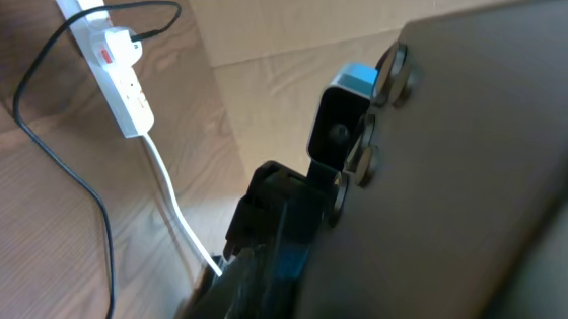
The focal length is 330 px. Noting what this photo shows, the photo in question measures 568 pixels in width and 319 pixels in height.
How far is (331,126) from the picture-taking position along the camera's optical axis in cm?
13.3

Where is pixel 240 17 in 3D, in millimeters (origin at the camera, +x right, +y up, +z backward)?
(-105, 350, -807)

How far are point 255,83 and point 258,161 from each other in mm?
243

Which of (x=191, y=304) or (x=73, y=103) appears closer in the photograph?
(x=73, y=103)

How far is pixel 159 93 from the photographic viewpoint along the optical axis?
24.14 inches

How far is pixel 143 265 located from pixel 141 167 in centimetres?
14.7

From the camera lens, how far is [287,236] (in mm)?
126

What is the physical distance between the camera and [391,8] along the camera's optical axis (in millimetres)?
742

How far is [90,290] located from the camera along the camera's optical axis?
39.7 cm

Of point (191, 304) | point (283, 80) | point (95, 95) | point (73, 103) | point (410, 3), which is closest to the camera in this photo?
point (73, 103)

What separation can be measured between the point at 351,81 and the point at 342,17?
2.375 ft

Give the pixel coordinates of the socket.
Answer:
[116,70]

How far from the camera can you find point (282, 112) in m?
0.919

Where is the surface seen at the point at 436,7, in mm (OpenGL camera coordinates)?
(350, 349, -726)

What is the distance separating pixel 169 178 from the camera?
1.977 feet

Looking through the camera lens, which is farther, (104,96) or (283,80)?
(283,80)

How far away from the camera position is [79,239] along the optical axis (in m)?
0.392

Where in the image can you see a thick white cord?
(175, 207)

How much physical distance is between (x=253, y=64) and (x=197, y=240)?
1.532ft
